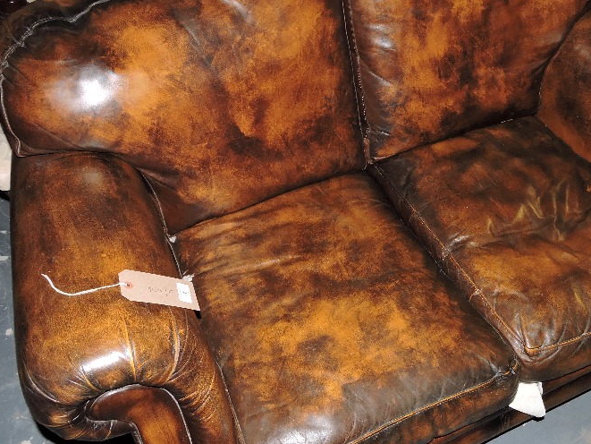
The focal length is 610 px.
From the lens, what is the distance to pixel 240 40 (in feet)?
4.28

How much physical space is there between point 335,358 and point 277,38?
0.69m

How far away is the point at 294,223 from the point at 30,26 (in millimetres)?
669

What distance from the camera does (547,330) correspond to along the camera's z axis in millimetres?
1215

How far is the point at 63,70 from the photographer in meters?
1.20

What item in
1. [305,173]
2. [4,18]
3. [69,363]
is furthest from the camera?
[4,18]

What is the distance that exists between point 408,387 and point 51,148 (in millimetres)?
835

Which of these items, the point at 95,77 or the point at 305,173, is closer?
the point at 95,77

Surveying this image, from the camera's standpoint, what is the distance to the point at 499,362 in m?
1.18

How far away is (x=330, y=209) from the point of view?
1.46 metres

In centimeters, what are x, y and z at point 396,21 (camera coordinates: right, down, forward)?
(24, -47, 141)

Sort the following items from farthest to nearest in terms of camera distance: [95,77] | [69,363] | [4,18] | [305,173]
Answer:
[4,18] > [305,173] > [95,77] > [69,363]

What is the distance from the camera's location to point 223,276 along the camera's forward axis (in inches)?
51.9

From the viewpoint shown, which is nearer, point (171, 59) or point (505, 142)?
point (171, 59)

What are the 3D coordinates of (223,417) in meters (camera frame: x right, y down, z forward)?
(-0.12, 0.34, 1.06)

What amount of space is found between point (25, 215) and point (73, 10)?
1.38 feet

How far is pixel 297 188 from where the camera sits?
4.99 ft

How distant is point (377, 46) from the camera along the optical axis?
1.43 meters

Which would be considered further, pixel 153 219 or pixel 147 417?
pixel 153 219

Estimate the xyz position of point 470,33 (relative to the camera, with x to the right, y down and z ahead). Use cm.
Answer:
(43, -47, 148)

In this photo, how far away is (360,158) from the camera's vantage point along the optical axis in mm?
1572

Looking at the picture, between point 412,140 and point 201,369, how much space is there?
84 cm

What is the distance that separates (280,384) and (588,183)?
94cm
